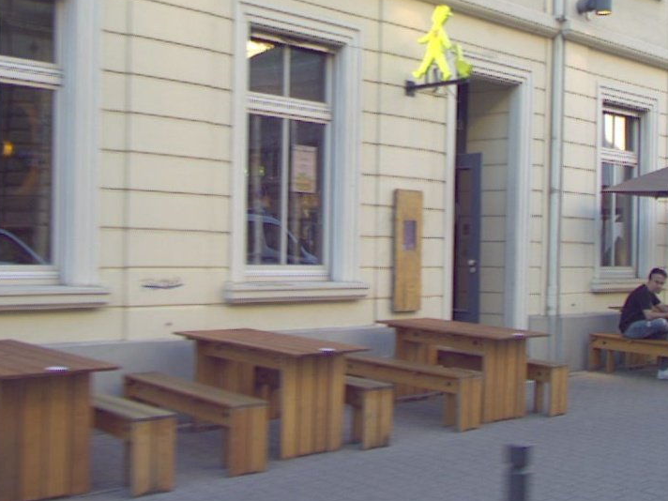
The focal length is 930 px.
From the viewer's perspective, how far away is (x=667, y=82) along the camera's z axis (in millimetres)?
13250

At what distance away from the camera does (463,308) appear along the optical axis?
1034cm

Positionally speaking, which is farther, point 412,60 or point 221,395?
point 412,60

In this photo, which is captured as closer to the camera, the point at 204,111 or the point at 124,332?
the point at 124,332

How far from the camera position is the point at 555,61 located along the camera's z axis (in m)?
11.4

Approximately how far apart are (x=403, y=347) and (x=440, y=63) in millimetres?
2784

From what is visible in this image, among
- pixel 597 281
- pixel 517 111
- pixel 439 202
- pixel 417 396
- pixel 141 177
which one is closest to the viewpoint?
pixel 141 177

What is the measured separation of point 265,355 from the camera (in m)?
6.85

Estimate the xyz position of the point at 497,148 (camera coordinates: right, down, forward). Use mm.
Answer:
(1956, -1175, 11346)

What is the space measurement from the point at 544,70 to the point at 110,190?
6.13m

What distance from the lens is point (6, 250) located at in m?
8.35

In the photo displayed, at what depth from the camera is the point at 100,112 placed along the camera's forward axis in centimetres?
717

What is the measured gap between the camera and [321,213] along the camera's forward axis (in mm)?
9227

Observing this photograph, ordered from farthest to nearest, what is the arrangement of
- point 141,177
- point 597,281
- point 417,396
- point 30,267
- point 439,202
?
point 597,281
point 439,202
point 417,396
point 141,177
point 30,267

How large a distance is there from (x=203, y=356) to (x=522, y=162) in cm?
532

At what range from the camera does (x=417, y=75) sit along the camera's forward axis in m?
9.66

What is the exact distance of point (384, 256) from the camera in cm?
942

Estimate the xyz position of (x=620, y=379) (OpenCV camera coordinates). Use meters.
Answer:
(3.23, 1.41, 10.78)

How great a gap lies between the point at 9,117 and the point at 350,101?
10.6ft

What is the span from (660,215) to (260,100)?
6962mm

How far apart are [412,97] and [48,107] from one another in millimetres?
3840

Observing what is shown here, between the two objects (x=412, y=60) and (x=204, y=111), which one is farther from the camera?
(x=412, y=60)

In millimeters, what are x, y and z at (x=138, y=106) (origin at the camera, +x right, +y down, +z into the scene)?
(-1571, -1107, 7371)
